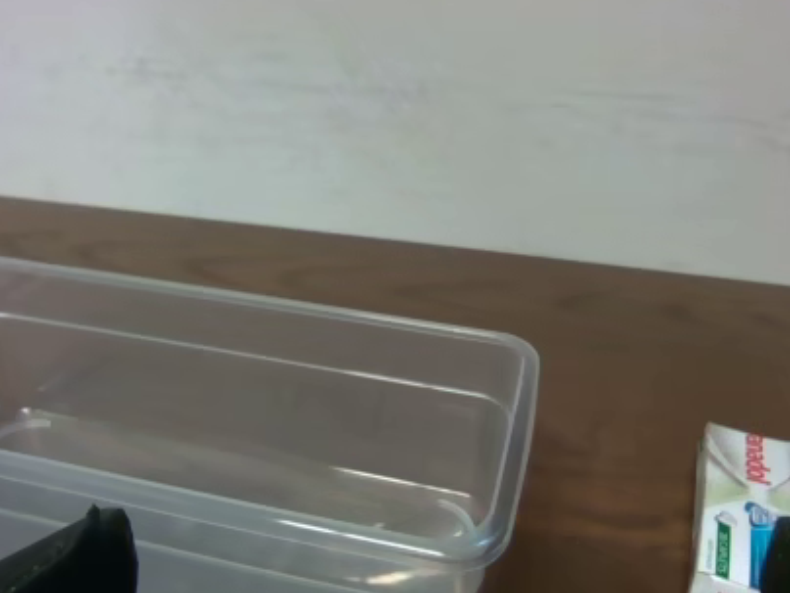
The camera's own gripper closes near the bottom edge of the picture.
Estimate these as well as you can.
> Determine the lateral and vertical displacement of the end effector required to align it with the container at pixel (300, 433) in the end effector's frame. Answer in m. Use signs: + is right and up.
-0.08, -0.12
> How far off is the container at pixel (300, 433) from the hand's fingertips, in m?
0.27
